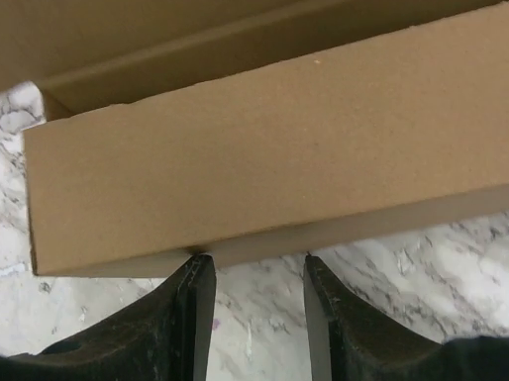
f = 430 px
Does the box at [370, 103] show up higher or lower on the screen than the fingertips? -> The box at [370, 103] is higher in the picture.
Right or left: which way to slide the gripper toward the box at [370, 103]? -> Right, I think.
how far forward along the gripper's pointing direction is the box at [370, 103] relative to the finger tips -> Looks like 17 millimetres.
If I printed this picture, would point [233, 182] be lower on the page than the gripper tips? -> No.
